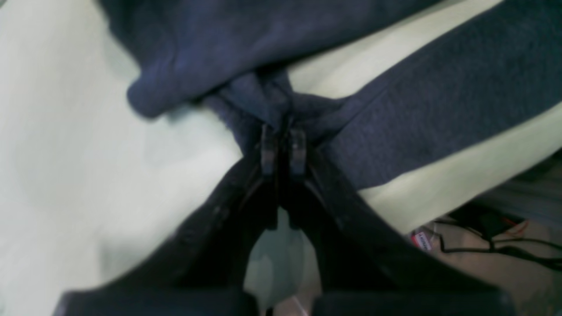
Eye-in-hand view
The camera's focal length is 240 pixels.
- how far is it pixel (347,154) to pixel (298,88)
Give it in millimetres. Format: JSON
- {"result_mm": 44}
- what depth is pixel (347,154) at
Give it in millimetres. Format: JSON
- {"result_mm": 122}
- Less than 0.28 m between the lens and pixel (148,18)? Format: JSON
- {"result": true}
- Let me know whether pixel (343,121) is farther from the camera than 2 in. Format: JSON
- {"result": true}
